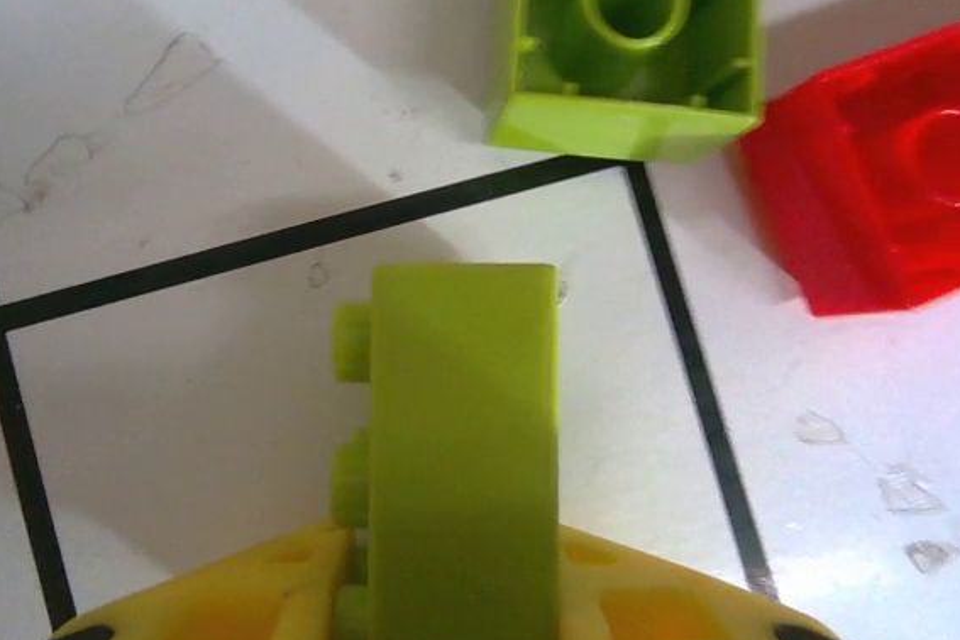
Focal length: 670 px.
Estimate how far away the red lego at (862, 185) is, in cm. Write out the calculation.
True span ≈ 3.2 cm
Edges: (853, 62), (873, 310)
Span in pixels = √((873 − 853)² + (310 − 62)²) = 249 px
Distance = focal length × true span ÷ span in pixels = 670 × 3.2 ÷ 249 = 8.6 cm
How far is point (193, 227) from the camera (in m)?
0.100
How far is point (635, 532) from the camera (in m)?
0.101
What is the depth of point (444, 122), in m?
0.103
